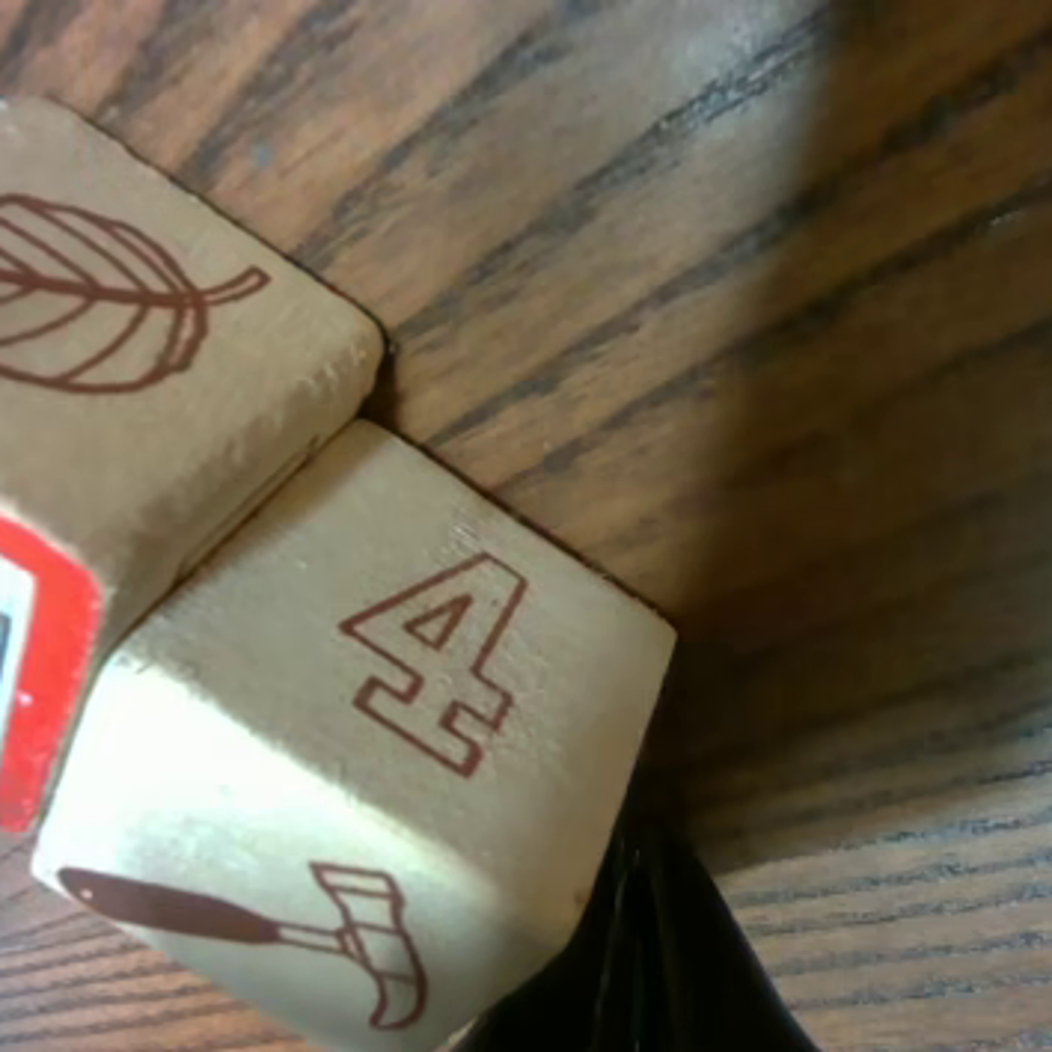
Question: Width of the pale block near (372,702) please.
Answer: 1.2 in.

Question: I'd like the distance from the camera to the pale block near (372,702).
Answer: 2.3 in.

